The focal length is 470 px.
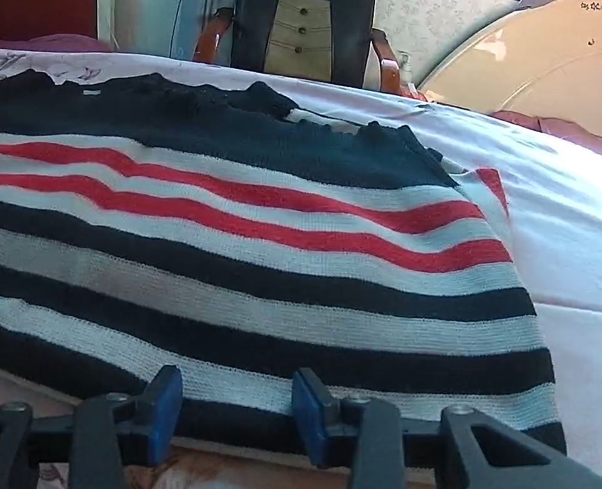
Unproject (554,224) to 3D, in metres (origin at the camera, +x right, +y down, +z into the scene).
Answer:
(0.195, -0.018, 0.320)

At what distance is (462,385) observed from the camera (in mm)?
173

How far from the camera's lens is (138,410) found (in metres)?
0.095

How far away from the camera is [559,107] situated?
1561 mm

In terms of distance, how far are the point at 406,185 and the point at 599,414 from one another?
173 millimetres

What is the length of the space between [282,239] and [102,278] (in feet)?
0.278

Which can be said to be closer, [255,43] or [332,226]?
[332,226]

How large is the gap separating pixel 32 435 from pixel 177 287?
0.113m

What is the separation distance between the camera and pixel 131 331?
0.546 feet

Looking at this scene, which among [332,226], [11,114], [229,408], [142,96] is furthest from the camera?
[142,96]

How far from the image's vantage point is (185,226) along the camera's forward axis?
0.213 meters

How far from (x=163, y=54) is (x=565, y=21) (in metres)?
1.509

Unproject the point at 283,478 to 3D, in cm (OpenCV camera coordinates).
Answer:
(-0.4, 8.0, 14.5)

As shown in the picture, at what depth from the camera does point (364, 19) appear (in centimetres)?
139.1

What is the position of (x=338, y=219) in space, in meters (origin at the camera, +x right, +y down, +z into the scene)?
(0.020, -0.013, 0.241)

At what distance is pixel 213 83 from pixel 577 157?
40.0cm

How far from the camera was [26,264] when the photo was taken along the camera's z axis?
178 mm

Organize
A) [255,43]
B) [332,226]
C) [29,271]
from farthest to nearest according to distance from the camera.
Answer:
[255,43] → [332,226] → [29,271]

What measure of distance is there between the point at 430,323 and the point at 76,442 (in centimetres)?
15.5

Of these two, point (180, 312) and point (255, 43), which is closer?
point (180, 312)

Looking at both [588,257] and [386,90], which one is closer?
[588,257]

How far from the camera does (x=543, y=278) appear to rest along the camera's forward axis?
263mm

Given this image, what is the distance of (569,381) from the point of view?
7.89 inches
